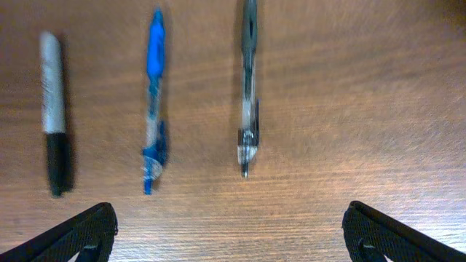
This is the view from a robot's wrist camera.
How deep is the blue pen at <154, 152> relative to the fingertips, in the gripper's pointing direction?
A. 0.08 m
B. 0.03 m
A.

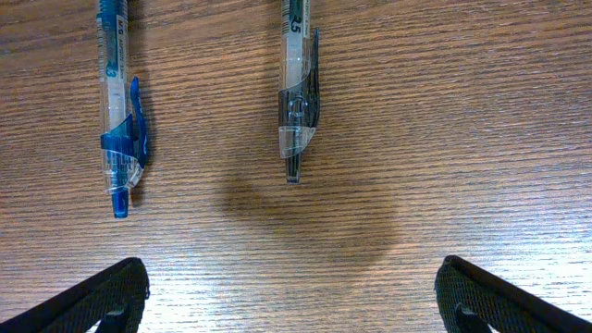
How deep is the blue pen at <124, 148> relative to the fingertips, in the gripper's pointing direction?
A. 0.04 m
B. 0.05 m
A.

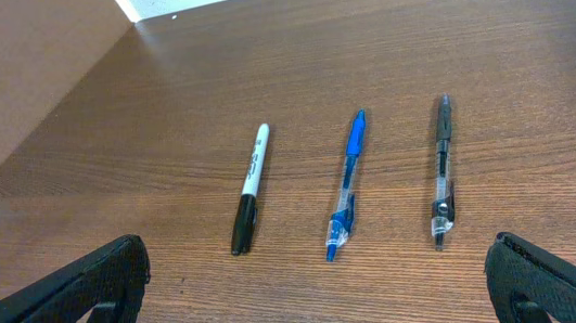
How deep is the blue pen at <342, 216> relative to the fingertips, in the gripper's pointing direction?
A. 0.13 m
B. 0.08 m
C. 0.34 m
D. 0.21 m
A.

